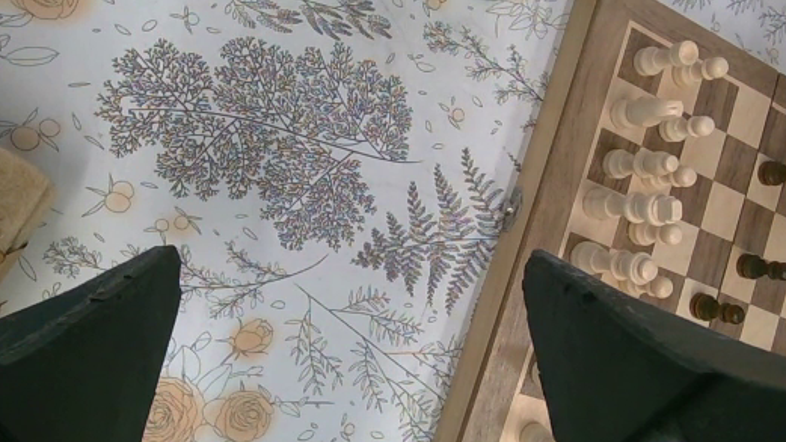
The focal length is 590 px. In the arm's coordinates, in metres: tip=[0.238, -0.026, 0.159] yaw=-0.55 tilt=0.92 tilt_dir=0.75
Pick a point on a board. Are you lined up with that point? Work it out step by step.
Board: at (770, 118)
Spot straight below the gripper: (252, 223)
Gap right in the image ≈ 0.321 m
Gap up in the image ≈ 0.066 m
Image right, in the arm's axes = (cos(yaw), sin(yaw)) = (cos(-0.55), sin(-0.55)) = (0.853, -0.523)
Image up, in the arm's axes = (-sin(yaw), cos(yaw)) = (0.523, 0.853)
Move = gap right × image right + gap up × image up = 0.321 × (0.853, -0.523) + 0.066 × (0.523, 0.853) = (0.308, -0.112) m
Target = tip + move = (0.238, -0.026) + (0.308, -0.112) = (0.546, -0.138) m
Length of the move = √(0.308² + (-0.112)²) = 0.328 m
Lined up (within 0.02 m)? 0.328 ≥ 0.02, so no
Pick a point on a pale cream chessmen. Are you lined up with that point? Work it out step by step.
Pale cream chessmen: at (652, 61)
Spot straight below the gripper: (252, 223)
Gap right in the image ≈ 0.218 m
Gap up in the image ≈ 0.092 m
Image right, in the arm's axes = (cos(yaw), sin(yaw)) = (cos(-0.55), sin(-0.55)) = (0.853, -0.523)
Image up, in the arm's axes = (-sin(yaw), cos(yaw)) = (0.523, 0.853)
Move = gap right × image right + gap up × image up = 0.218 × (0.853, -0.523) + 0.092 × (0.523, 0.853) = (0.234, -0.036) m
Target = tip + move = (0.238, -0.026) + (0.234, -0.036) = (0.472, -0.062) m
Length of the move = √(0.234² + (-0.036)²) = 0.237 m
Lined up (within 0.02 m)? 0.237 ≥ 0.02, so no
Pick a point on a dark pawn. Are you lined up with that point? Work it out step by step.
Dark pawn: at (703, 306)
Spot straight below the gripper: (252, 223)
Gap right in the image ≈ 0.264 m
Gap up in the image ≈ -0.050 m
Image right, in the arm's axes = (cos(yaw), sin(yaw)) = (cos(-0.55), sin(-0.55)) = (0.853, -0.523)
Image up, in the arm's axes = (-sin(yaw), cos(yaw)) = (0.523, 0.853)
Move = gap right × image right + gap up × image up = 0.264 × (0.853, -0.523) + (-0.050) × (0.523, 0.853) = (0.199, -0.181) m
Target = tip + move = (0.238, -0.026) + (0.199, -0.181) = (0.437, -0.207) m
Length of the move = √(0.199² + (-0.181)²) = 0.269 m
Lined up (within 0.02 m)? 0.269 ≥ 0.02, so no
